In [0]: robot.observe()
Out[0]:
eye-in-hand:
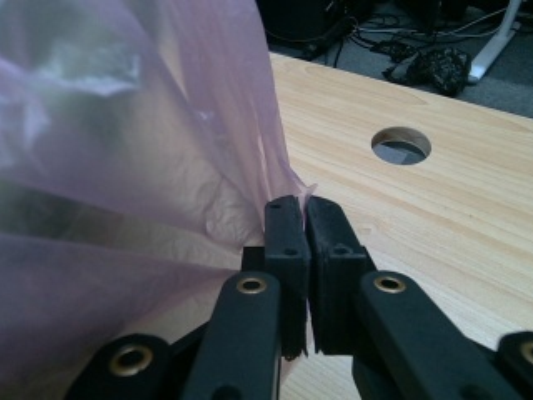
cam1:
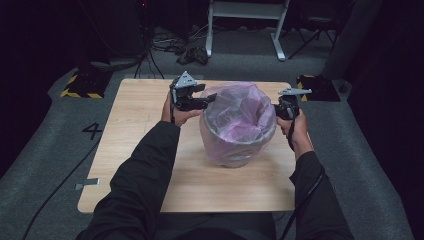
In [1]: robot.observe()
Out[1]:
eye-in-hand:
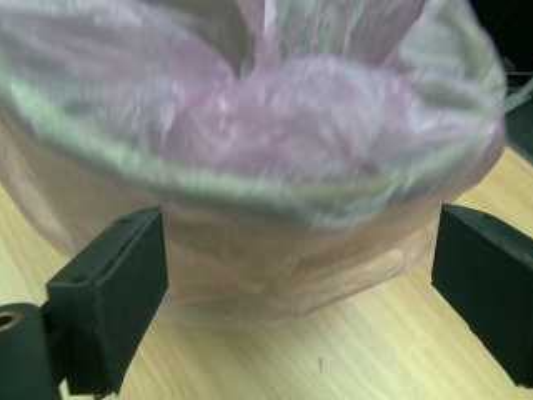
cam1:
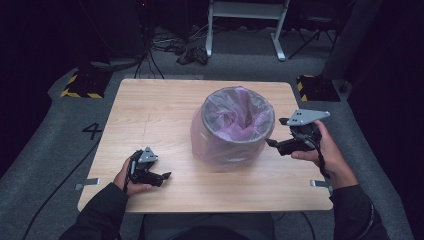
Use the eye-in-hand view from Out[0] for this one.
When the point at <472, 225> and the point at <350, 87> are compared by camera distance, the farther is the point at <350, 87>.
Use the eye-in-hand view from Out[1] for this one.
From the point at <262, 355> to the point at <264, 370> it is 1.0 centimeters.
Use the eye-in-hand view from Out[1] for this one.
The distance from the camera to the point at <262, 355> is 26.6 centimeters.
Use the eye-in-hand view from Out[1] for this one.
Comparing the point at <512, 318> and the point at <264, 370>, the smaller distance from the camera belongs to the point at <512, 318>.
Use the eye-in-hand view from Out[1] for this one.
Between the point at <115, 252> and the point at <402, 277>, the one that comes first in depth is the point at <115, 252>.
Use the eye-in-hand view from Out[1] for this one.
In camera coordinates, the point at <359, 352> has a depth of 28.0 centimeters.
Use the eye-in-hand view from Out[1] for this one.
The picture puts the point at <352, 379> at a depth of 26.9 centimeters.
